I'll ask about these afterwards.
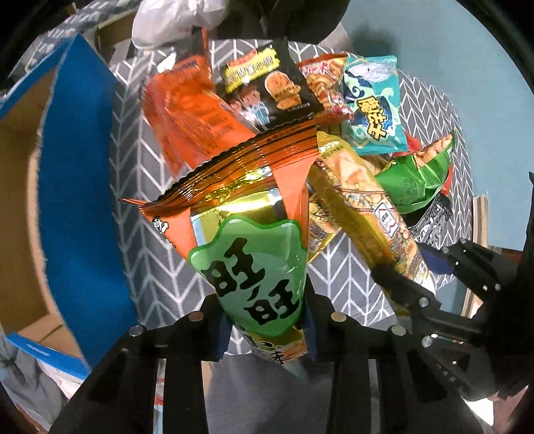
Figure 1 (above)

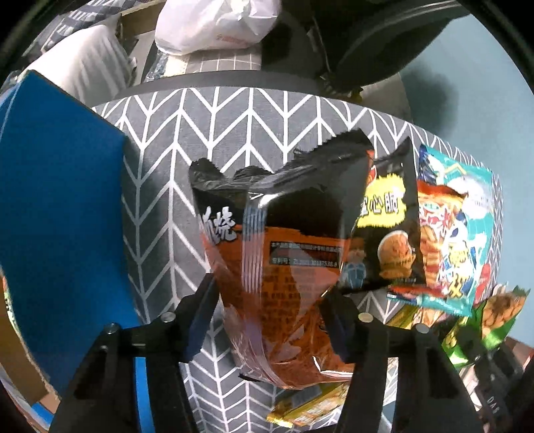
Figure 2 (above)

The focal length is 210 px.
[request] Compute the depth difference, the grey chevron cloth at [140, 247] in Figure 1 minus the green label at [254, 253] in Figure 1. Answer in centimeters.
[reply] 11.2 cm
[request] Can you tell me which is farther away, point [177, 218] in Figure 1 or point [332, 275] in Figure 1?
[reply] point [332, 275] in Figure 1
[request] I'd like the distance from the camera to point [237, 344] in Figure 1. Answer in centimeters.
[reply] 20.9 cm
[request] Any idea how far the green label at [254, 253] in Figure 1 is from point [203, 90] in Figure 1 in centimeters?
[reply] 14.1 cm
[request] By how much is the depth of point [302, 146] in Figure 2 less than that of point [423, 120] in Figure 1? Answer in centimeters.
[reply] 9.5 cm
